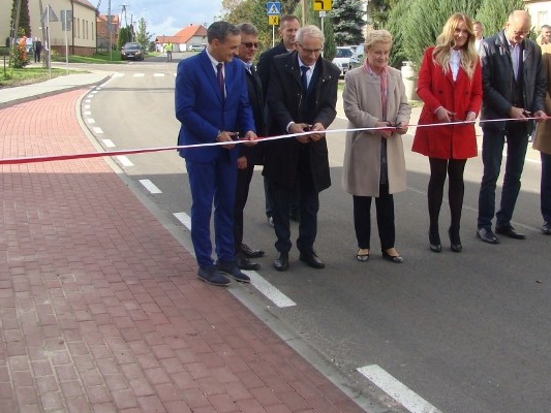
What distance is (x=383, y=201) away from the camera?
6.38 meters

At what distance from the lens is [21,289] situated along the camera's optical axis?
5.59 metres

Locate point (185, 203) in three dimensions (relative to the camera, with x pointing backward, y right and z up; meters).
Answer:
(-8.81, -1.04, 0.04)

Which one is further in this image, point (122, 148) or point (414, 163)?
point (122, 148)

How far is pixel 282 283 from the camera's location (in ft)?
19.5

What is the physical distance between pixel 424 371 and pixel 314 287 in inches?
64.9

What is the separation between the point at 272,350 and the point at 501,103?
3613mm

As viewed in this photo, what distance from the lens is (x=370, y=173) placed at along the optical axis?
6.25 meters

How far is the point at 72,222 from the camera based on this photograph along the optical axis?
25.3ft

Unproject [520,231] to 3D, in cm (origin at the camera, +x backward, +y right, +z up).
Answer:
(-740, 247, -26)

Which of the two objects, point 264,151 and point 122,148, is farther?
point 122,148

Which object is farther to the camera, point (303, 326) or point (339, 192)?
point (339, 192)

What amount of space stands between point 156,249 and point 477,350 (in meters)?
3.22

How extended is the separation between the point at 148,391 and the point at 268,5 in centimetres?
2942

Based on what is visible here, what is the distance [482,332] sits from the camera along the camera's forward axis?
4.84 metres

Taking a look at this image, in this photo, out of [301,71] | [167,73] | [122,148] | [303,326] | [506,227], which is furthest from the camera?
[167,73]

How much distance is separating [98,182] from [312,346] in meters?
6.09

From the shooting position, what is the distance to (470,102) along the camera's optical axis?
21.6 ft

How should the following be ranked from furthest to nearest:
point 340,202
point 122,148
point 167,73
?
point 167,73 > point 122,148 > point 340,202

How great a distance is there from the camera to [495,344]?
15.3ft

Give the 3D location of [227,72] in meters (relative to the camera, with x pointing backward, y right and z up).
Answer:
(-5.78, -0.37, 1.04)

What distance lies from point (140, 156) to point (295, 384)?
29.9ft

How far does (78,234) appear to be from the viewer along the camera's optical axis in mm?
7232
